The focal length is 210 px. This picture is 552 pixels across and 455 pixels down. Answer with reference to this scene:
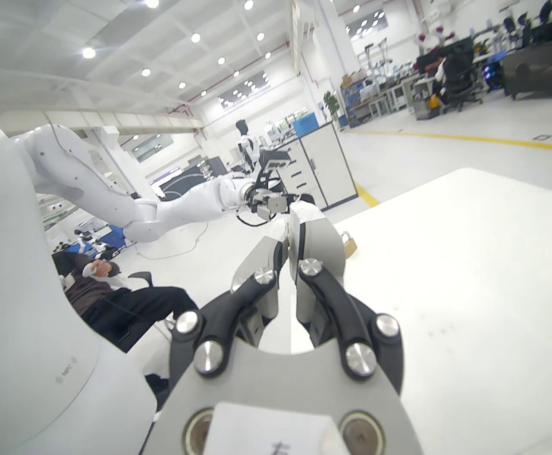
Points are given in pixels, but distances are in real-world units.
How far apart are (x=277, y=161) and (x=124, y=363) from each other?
1.730ft

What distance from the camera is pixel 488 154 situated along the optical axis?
5.861 feet

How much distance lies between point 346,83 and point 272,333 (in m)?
5.406

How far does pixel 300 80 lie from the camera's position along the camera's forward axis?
563.8 cm

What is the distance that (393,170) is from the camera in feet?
8.049

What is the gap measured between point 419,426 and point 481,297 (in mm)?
198

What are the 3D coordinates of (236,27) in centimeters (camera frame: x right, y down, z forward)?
(-95.3, -388.7, 413.6)

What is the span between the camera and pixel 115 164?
13.946 ft

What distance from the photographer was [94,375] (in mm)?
298

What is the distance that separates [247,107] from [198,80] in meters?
1.468

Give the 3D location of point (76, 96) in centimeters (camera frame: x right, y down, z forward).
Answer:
(-389.7, -218.5, 347.8)

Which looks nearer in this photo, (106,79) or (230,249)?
(230,249)

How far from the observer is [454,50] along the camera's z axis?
2847 millimetres

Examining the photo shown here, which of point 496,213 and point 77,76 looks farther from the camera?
point 77,76

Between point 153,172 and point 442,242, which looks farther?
point 153,172

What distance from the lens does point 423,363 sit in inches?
9.86

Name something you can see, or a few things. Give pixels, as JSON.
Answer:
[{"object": "padlock", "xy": [349, 244]}]

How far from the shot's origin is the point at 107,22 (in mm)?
2537
